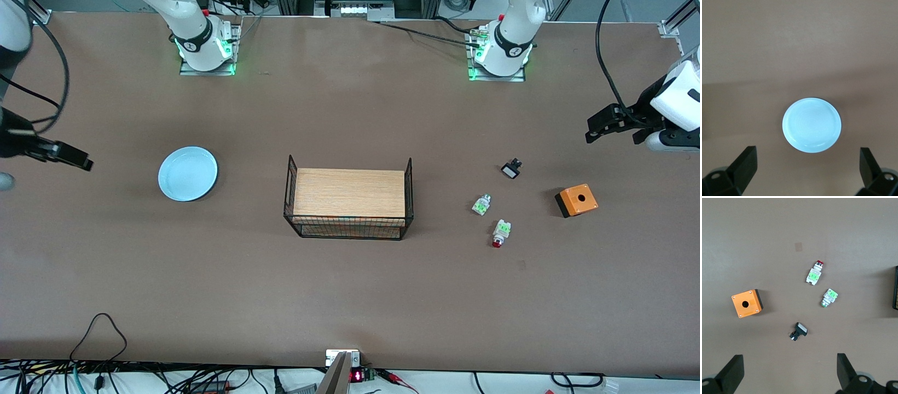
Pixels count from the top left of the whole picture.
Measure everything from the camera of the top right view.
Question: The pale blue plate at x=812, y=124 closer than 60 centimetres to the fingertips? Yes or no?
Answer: yes

